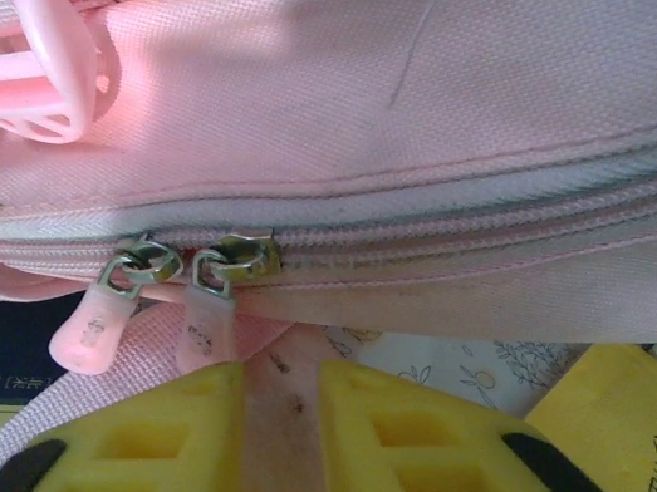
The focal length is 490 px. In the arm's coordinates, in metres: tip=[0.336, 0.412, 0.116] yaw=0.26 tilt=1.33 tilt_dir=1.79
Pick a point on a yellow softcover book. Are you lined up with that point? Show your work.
Yellow softcover book: pixel (608, 413)
Where the gripper would land if lowered vertically: (271, 419)
Gap right in the image: about 0.146 m
Gap up in the image: about 0.043 m
Image right, in the arm's axes = (cos(yaw), sin(yaw)) = (cos(0.26), sin(0.26)) = (0.966, 0.257)
Image up, in the arm's axes = (-sin(yaw), cos(yaw)) = (-0.257, 0.966)
Move = gap right * image right + gap up * image up = 0.146 * (0.966, 0.257) + 0.043 * (-0.257, 0.966) = (0.130, 0.079) m
Goal = tip + move = (0.336, 0.412) + (0.130, 0.079) = (0.466, 0.491) m
Distance to move = sqrt(0.130^2 + 0.079^2) = 0.152 m
Lined up (within 0.02 m)? 0.152 >= 0.02, so no
